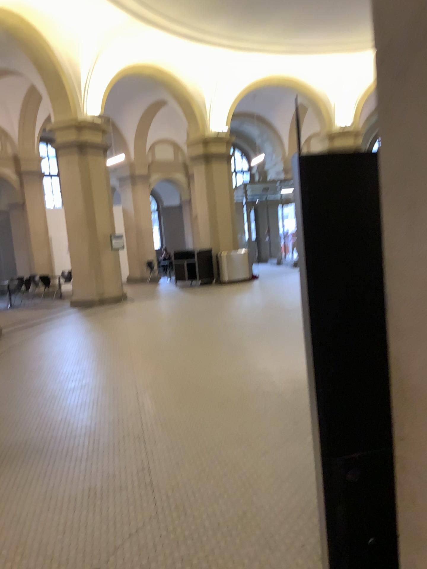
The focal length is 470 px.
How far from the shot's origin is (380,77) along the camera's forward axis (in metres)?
1.09

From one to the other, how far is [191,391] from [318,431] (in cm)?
307

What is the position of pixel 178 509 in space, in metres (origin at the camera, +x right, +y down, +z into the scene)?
(-0.21, 1.29, 2.70)

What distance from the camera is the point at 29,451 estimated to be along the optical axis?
12.0 ft

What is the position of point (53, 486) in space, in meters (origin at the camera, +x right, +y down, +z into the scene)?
(-1.04, 1.32, 3.07)

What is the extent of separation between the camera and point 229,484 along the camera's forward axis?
2.91 meters

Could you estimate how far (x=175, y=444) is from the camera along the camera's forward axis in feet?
11.7

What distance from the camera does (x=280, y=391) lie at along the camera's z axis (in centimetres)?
458

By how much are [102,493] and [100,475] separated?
0.78 feet

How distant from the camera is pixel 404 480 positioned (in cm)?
112

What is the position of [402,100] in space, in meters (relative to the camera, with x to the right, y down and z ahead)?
(0.39, -0.38, 0.98)

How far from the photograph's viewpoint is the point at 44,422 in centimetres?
421

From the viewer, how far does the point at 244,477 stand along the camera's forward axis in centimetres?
298

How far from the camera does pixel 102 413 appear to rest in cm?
432
